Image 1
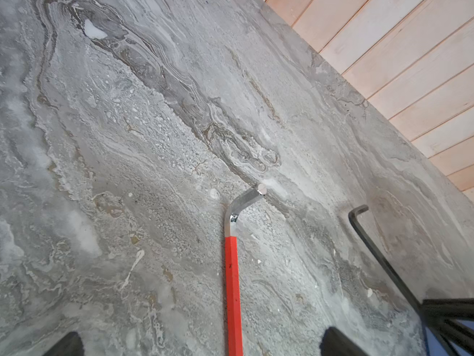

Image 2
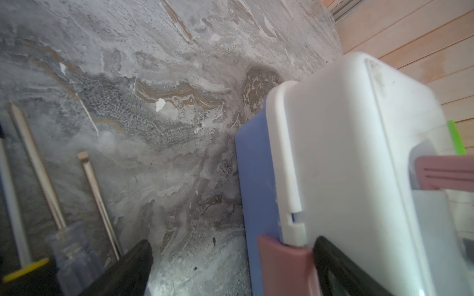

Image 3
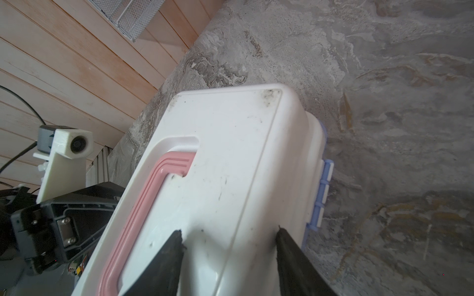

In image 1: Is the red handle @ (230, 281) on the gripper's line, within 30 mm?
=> no
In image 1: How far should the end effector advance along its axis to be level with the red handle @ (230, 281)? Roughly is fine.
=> ~85 mm
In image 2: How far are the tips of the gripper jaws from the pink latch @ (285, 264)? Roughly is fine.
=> ~37 mm
